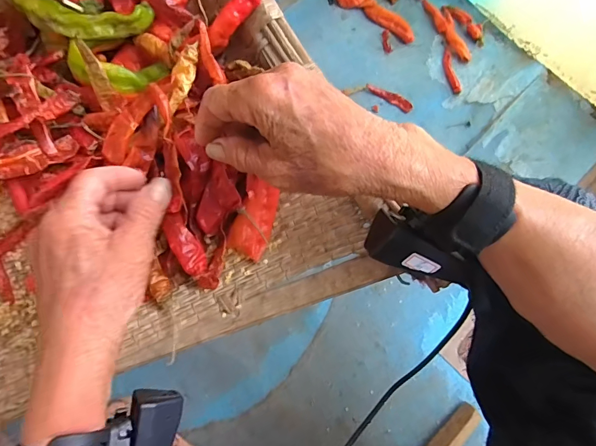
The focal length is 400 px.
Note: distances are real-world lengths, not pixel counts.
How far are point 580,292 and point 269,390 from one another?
1.845ft

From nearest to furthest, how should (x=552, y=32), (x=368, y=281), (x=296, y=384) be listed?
(x=368, y=281) < (x=296, y=384) < (x=552, y=32)

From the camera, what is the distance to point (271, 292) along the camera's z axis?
1.089ft

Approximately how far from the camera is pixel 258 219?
0.332m

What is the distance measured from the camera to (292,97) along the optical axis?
0.700 feet

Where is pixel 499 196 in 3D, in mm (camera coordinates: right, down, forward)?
(108, -14, 209)

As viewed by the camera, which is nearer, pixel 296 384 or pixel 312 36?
pixel 296 384

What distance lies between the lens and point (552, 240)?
217 millimetres

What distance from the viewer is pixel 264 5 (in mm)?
322

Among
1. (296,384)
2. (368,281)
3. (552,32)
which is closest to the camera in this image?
(368,281)

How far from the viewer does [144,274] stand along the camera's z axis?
0.262 meters

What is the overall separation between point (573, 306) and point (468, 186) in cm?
9.5

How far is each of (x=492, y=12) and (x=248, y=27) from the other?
0.772 metres

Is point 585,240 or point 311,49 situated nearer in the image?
point 585,240

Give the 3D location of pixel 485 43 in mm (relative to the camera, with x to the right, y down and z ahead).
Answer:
(420, -403, 856)

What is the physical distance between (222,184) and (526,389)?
0.979 feet

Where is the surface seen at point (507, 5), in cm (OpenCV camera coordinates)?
(45.7, -47.4, 82.6)

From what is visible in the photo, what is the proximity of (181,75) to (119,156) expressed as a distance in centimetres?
8.2

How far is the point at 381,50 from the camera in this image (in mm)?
842

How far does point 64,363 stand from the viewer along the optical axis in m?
0.227

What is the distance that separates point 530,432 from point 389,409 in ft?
1.238

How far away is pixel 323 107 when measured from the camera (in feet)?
0.707

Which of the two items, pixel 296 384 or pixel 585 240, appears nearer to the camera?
pixel 585 240
